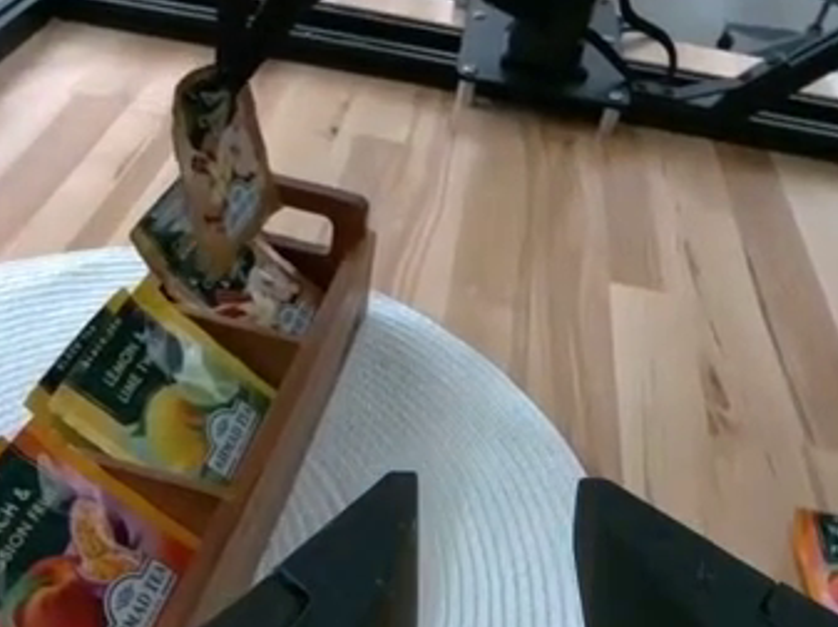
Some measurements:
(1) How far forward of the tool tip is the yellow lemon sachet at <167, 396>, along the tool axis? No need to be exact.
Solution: About 7 in along the axis.
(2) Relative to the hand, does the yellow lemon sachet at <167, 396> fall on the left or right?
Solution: Should be left.
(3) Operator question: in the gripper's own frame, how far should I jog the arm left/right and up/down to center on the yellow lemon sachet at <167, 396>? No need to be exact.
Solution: It's 4 in left and 2 in down.
